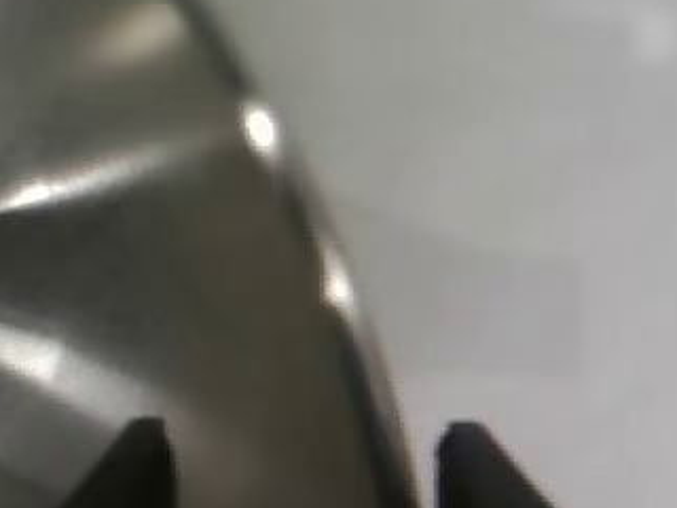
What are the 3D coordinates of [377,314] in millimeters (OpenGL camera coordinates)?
(8, -12, -222)

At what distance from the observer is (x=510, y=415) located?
0.222m

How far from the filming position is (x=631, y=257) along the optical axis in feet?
0.681

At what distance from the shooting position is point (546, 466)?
223 millimetres

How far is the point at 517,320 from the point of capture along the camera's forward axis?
0.216m

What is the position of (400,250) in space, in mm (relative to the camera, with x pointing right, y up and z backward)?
(12, 1, -218)

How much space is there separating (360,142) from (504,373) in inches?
2.15

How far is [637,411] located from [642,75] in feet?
0.215

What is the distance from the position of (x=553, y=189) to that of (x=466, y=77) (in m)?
0.027

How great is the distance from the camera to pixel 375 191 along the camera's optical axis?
8.48 inches

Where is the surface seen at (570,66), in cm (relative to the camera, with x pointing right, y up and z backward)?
(4.3, 3.5, -20.1)

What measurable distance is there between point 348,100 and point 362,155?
1.1 centimetres

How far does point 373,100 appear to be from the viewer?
0.691 feet

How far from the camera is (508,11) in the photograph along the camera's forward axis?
7.89 inches

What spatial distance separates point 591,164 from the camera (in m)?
0.205

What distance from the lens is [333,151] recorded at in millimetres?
215

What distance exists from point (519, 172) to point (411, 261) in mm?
28

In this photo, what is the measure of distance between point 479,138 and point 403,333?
0.043 meters
